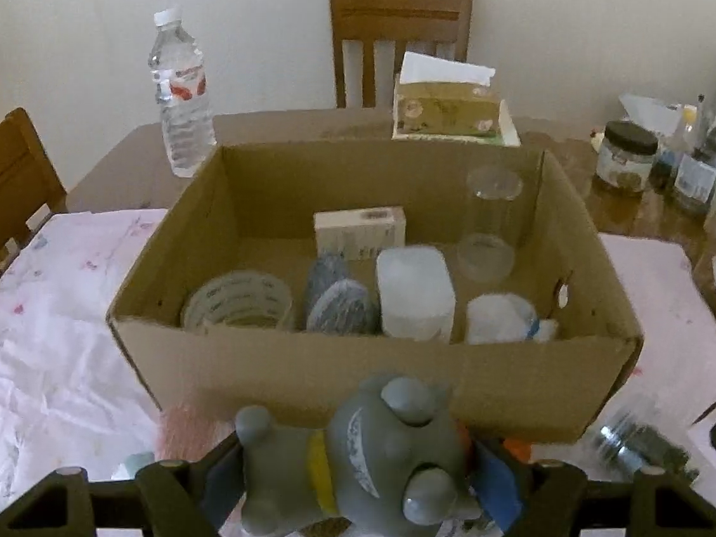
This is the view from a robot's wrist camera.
Operator: Listing them right to left as the camera sees them, which should I name first, the tape roll or the grey toy animal?
Robot: the grey toy animal
Operator: Which direction should the tape roll be nudged, right or left, to bring it sideways toward the grey toy animal in the picture?
Robot: right
